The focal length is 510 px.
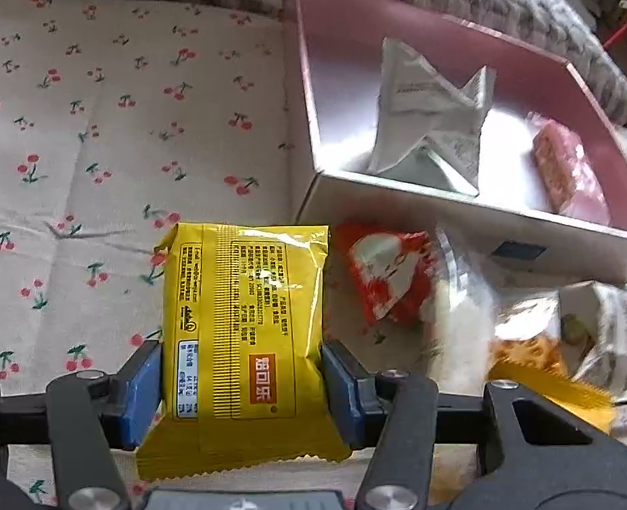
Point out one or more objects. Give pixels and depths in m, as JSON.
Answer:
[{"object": "packet", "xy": [242, 331], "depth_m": 0.134}]

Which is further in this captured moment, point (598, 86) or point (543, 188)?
point (598, 86)

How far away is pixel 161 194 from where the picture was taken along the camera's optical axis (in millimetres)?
239

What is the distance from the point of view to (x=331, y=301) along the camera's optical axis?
23.3 cm

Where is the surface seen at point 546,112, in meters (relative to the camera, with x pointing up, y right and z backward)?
(0.120, 0.208, -0.396)

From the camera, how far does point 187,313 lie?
133mm

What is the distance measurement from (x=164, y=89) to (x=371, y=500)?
27.1 cm

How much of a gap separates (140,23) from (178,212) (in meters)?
0.17

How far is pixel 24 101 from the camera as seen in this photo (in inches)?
9.77

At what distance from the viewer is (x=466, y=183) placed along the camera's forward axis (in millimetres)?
281

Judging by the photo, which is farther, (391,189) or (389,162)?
(389,162)

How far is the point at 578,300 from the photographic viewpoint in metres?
0.24

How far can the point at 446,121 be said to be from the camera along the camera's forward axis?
25.8 centimetres

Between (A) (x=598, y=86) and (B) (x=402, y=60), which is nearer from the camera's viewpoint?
(B) (x=402, y=60)

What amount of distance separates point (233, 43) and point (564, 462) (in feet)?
1.05

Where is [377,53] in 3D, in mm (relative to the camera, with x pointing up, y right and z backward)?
(153, 52, -364)

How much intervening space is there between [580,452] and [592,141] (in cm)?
35.6

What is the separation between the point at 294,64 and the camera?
277mm
